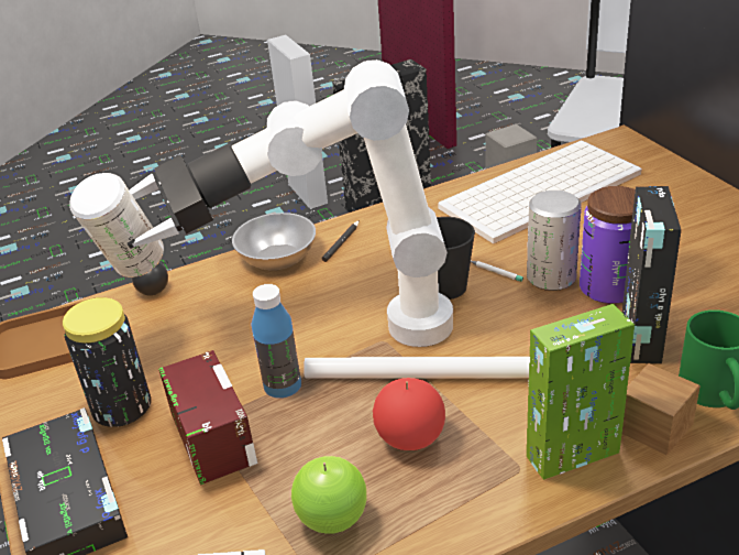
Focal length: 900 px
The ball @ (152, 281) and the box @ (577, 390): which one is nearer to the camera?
The box is closer.
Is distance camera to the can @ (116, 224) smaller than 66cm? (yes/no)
No
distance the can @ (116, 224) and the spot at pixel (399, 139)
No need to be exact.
That's roughly 33cm.
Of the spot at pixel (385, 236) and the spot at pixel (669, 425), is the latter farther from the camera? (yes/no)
No
